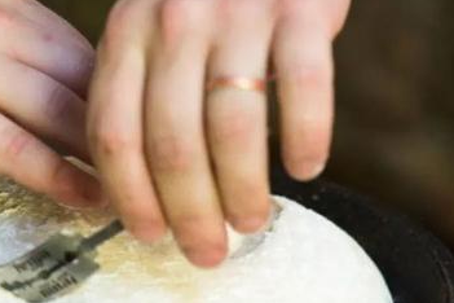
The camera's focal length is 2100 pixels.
distance camera point 34,144
(A) 41 cm (B) 20 cm (C) 81 cm (D) 161 cm
Answer: (C)
what depth is the gold ring at
(A) 74 cm (B) 131 cm
Answer: (A)
Give me the range from the camera to point 8,109.
(A) 82 cm (B) 49 cm
Answer: (A)
What's the spatial distance between point 53,290 and the gold ring located at 237,83?
(A) 27 cm (B) 58 cm (C) 12 cm
Answer: (C)
If you stretched a string from point 61,117 straight to point 8,109, how long would it be?
Answer: 2 cm
Let me know the depth of point 53,290.
(A) 81 cm (B) 529 cm (C) 152 cm (D) 283 cm
Answer: (A)
